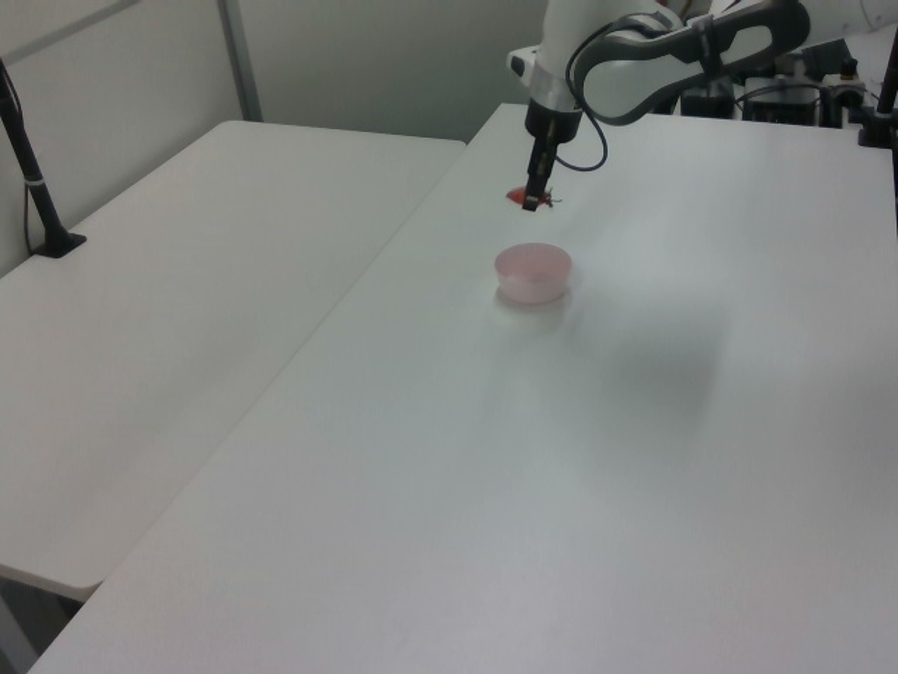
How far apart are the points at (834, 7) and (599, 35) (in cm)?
27.4
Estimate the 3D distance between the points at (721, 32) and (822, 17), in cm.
10.0
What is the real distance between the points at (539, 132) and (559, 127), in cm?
2.9
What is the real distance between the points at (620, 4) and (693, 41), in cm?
14.2
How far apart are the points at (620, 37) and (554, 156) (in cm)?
24.5
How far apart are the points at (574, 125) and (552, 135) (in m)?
0.033
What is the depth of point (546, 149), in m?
1.177
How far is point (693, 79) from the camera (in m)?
0.943
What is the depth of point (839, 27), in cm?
89.1
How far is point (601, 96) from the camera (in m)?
0.982
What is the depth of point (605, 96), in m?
0.979
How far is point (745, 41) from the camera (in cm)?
90.0
